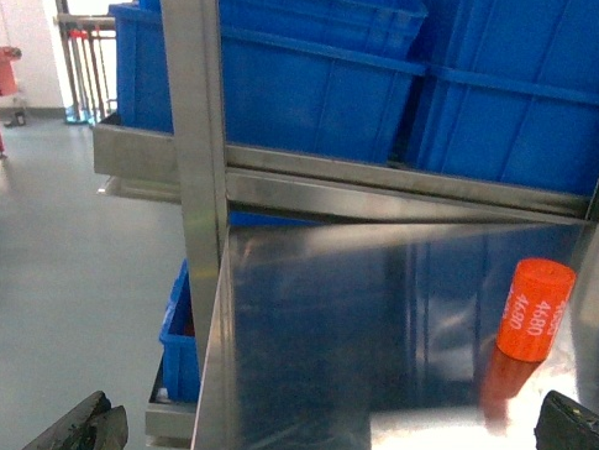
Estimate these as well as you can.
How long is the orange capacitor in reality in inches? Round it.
4
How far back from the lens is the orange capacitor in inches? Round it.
16
